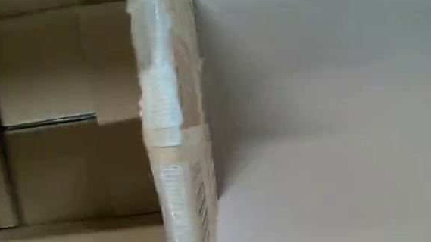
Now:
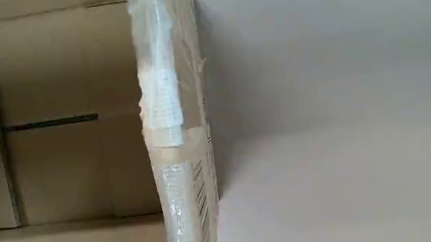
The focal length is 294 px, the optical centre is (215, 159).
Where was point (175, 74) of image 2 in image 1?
moved
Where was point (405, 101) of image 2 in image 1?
[411, 65]
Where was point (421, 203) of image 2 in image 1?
[421, 171]
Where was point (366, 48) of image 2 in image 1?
[374, 8]
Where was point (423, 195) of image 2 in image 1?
[424, 163]
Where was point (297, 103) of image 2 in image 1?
[300, 63]
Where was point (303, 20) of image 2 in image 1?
out of view
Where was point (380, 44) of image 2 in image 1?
[389, 5]
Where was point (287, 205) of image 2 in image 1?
[286, 168]
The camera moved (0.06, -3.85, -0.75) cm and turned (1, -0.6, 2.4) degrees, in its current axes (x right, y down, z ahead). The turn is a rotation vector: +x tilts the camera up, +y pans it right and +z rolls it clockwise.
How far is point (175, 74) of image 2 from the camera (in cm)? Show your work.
Match in image 1: it moved, so can't triangulate
Depth by eye ≈ 11.2 cm
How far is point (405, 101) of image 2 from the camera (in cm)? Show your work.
Match in image 1: (411, 65)
Lens distortion: small
Without the rotation = (411, 65) rotated by (-1, 0.6, -2.4) degrees = (410, 62)
Parallax in y = 62 - 101 = -39 px
Pixels from centre = 62 - 159 = -97 px
Depth = (focal length * move down - pixels from centre * move ahead) / parallax = (294 * (-3.85) - (-97) * (-0.75)) / (-39) = (-1131.9 - 72.75) / (-39) = -1204.65 / (-39) = 30.9 cm
